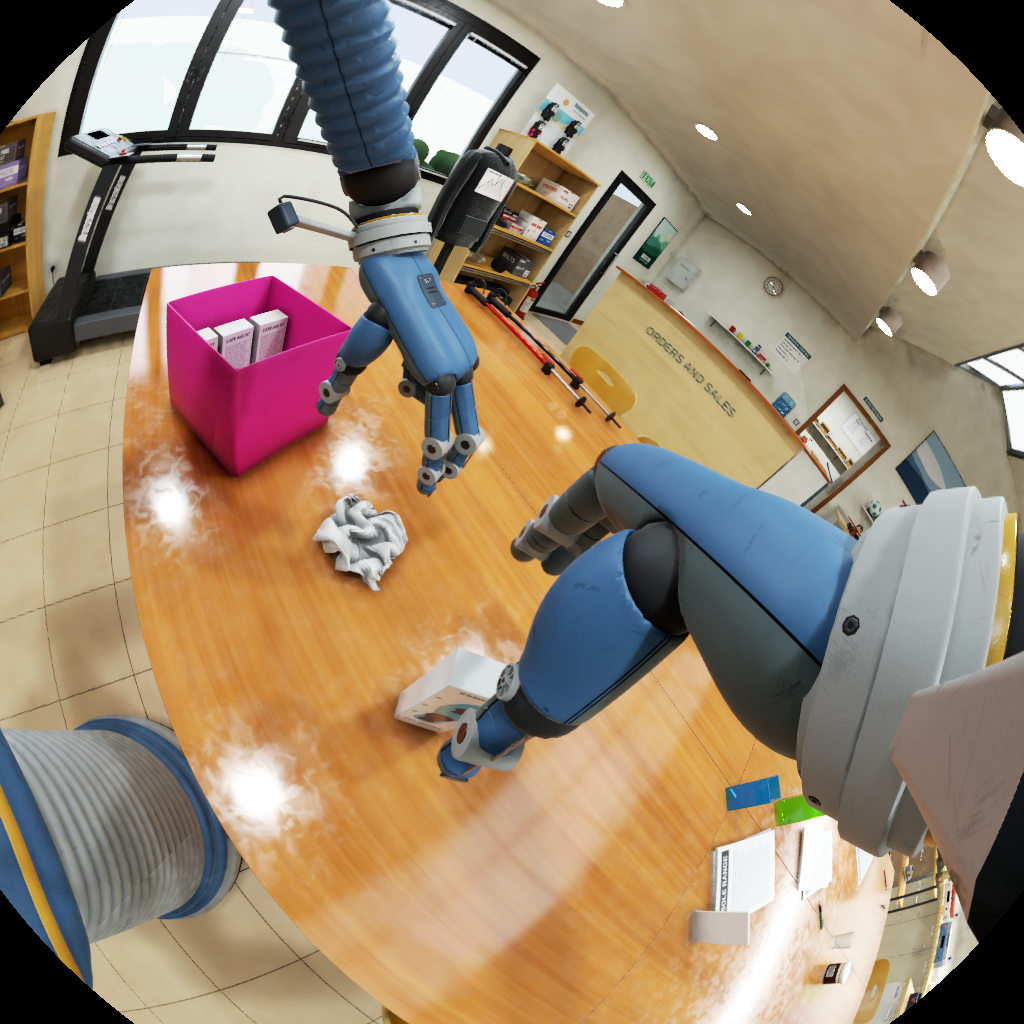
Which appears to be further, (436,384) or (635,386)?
(635,386)

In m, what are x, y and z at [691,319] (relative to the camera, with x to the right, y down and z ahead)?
(2.799, -3.002, 5.010)

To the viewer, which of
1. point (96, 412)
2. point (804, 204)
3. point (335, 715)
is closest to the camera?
point (335, 715)

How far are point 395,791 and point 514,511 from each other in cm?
59.0

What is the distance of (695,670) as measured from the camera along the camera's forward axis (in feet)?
2.653

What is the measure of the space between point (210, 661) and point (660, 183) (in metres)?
5.760

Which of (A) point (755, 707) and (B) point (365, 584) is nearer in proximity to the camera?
(A) point (755, 707)

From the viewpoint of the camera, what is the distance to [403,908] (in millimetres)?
280

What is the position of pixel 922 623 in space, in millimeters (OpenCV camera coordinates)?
(65, 18, 34)

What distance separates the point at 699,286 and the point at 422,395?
245.50 inches

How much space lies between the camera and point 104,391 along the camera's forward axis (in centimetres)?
104.2

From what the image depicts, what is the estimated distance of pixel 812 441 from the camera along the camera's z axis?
6602mm

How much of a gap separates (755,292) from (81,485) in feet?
22.999

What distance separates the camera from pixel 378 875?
300 millimetres

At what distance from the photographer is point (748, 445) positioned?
279.0 cm

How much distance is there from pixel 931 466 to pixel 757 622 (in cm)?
641.9

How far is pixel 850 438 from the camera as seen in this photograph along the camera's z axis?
593.1cm

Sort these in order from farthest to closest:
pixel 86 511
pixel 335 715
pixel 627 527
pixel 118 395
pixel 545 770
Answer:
pixel 118 395 → pixel 86 511 → pixel 545 770 → pixel 335 715 → pixel 627 527

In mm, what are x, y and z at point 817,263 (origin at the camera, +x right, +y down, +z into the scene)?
(3261, -2653, 2542)

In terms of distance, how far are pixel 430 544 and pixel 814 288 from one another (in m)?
5.698

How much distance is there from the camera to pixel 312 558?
1.742 feet

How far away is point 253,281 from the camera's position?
1.696 ft

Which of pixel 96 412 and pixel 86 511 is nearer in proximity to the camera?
pixel 86 511
